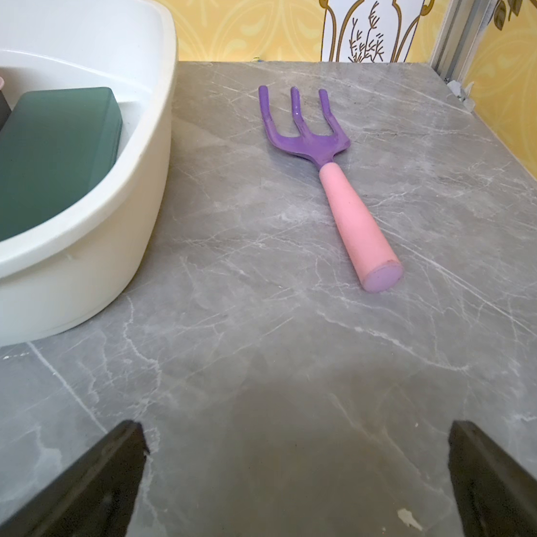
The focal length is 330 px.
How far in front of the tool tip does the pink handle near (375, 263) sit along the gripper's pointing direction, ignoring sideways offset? 10.6 cm.
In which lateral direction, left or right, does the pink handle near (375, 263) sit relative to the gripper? Right.
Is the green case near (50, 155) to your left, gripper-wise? Yep.
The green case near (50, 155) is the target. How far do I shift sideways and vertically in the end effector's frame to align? Left 16.1 cm; up 4.5 cm.
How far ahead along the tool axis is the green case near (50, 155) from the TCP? 15.9 cm.
